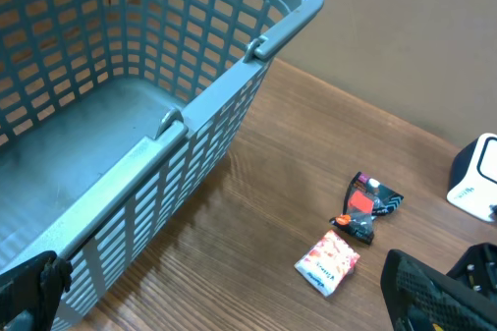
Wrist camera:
I need the image direction: is the orange-and-white packet up or down from the basket at (86, 77) in this shot?
down
The basket at (86, 77) is where the orange-and-white packet has to end up. Which way does it move, left or right?
left
